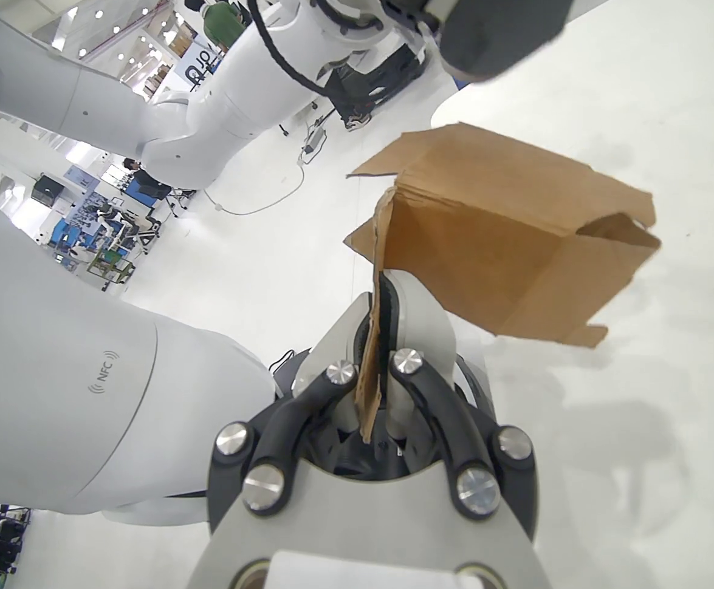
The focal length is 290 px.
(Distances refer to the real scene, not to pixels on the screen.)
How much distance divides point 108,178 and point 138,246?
1074mm

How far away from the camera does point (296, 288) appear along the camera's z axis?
172.2cm

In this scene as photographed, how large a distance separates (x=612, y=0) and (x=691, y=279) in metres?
0.495

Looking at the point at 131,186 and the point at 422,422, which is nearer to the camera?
the point at 422,422

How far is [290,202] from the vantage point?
2.328 m

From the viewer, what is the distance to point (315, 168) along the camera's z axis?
2.368 meters

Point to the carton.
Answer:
(504,245)

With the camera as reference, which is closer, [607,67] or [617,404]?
[617,404]

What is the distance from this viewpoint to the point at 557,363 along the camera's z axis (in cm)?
24.9

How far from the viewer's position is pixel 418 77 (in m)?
2.031

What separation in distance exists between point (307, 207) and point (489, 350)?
6.573 ft

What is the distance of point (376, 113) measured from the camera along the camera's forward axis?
2.174 metres

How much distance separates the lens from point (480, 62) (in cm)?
11.2

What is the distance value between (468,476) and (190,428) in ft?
1.088

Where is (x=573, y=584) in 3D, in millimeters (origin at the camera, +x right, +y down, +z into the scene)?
(152, 205, 181)

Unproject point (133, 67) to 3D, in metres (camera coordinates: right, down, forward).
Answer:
(-3.582, -3.639, 4.407)

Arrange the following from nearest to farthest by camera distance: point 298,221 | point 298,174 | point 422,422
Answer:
point 422,422, point 298,221, point 298,174

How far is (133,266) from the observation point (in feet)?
13.442
